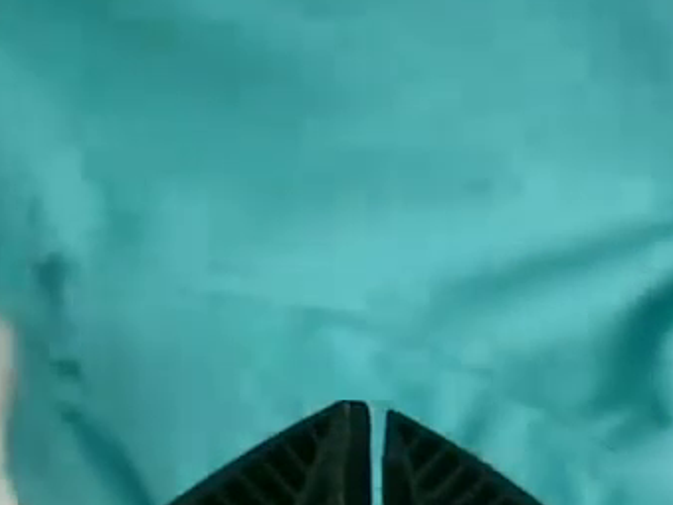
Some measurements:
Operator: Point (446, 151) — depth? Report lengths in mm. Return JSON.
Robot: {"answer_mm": 185}
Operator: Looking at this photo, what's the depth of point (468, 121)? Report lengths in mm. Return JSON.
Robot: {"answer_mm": 184}
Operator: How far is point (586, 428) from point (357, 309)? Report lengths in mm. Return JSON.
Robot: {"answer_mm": 58}
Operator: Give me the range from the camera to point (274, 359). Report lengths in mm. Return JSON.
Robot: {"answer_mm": 196}
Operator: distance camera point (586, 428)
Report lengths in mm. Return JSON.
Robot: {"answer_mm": 194}
